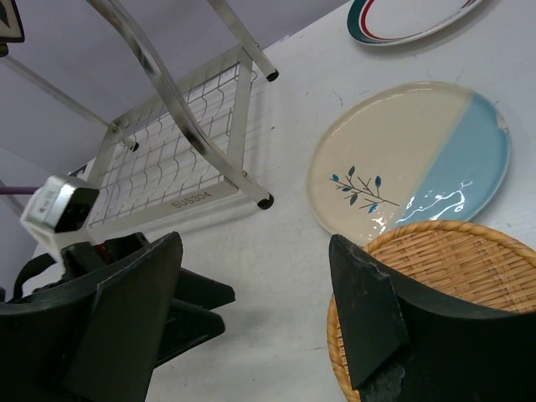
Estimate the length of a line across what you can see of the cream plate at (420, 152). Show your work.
Actual size: about 20.4 cm
Edges: (308, 182), (507, 135)
Apparent size = sqrt((507 - 308)^2 + (182 - 135)^2) = 204 px
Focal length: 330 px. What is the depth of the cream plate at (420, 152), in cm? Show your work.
Depth = focal length * actual size / apparent size = 330 * 20.4 / 204 = 33.0 cm
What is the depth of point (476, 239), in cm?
26.0
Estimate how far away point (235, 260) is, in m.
0.425
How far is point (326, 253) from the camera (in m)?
0.356
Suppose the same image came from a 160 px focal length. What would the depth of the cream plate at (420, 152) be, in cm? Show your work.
Depth = focal length * actual size / apparent size = 160 * 20.4 / 204 = 16.0 cm
